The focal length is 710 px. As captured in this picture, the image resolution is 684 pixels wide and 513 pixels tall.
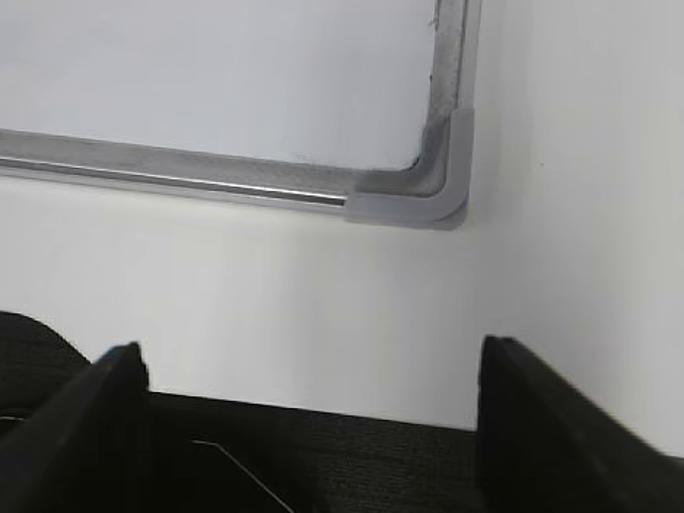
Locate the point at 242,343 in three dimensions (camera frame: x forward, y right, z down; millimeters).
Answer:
(288, -40, 35)

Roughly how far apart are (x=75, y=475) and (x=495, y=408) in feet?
0.202

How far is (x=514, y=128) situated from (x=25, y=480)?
10.08 inches

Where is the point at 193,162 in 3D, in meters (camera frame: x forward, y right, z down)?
(0.288, -0.061, -0.038)

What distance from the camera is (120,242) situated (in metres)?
0.294

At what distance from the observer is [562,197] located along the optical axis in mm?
293

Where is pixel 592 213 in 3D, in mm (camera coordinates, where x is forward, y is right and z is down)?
(292, 100, -17)

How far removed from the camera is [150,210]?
0.296 meters

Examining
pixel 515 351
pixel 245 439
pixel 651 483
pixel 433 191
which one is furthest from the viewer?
pixel 245 439

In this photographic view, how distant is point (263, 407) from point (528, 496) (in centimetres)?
20.2

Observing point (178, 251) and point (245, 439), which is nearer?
point (178, 251)

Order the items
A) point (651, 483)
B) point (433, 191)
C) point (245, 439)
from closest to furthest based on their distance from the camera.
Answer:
point (651, 483), point (433, 191), point (245, 439)

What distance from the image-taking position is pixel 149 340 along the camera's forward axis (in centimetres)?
28.9

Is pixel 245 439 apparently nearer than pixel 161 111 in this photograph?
No

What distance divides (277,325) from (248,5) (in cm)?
13.6

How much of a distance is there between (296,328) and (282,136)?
7.9 centimetres

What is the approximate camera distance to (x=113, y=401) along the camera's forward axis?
0.323ft

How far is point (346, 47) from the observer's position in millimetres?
297

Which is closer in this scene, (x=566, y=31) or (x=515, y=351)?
(x=515, y=351)

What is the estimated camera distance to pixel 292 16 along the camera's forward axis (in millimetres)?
300

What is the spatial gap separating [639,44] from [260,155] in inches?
6.44

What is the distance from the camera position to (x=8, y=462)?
8.0 centimetres

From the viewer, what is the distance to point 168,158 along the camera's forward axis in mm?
289
